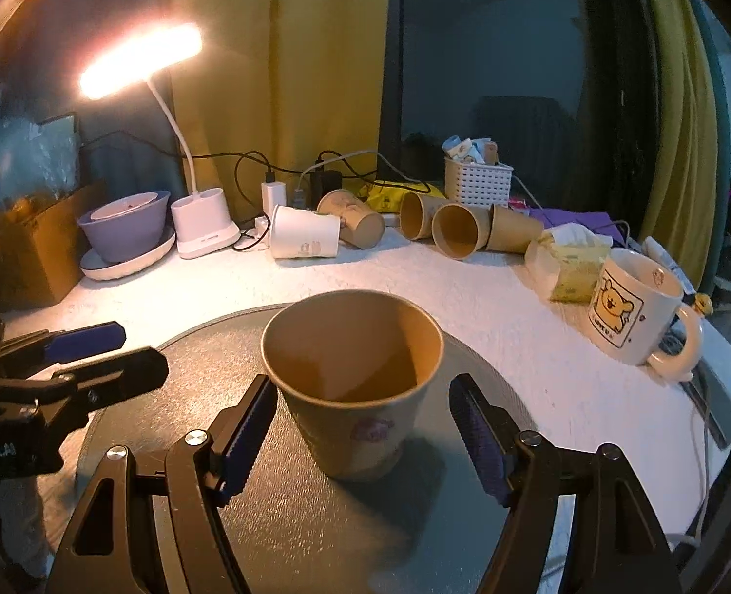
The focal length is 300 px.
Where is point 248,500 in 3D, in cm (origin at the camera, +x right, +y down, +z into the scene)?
(-6.4, 11.1, 12.7)

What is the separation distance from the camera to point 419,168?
1.955 ft

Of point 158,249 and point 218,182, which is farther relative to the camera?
point 218,182

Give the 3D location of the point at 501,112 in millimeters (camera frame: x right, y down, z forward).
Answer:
(352, -477, 610)

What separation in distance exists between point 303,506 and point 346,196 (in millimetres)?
386

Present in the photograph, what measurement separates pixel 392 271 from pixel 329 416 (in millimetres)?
276

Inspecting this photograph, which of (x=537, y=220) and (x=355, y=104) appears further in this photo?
(x=355, y=104)

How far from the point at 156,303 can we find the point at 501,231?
0.447 metres

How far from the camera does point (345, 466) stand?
0.409 ft

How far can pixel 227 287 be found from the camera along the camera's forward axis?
0.323m

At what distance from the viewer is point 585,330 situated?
251mm

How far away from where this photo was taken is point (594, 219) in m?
0.438

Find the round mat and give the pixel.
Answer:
[293,515]

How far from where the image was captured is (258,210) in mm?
466

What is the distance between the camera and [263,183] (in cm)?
42.4

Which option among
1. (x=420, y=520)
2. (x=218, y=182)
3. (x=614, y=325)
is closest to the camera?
(x=420, y=520)

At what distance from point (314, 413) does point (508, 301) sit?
10.70 inches

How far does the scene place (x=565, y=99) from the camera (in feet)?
2.163

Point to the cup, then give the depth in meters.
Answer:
(352,383), 0.165 meters
